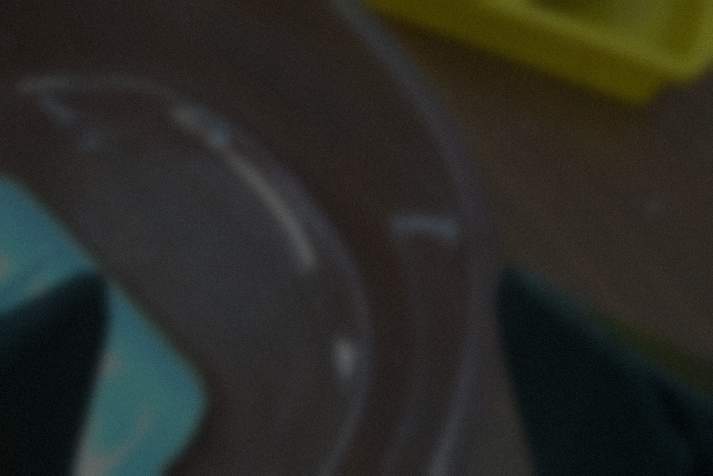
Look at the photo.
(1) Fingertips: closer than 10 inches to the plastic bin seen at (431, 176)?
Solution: yes
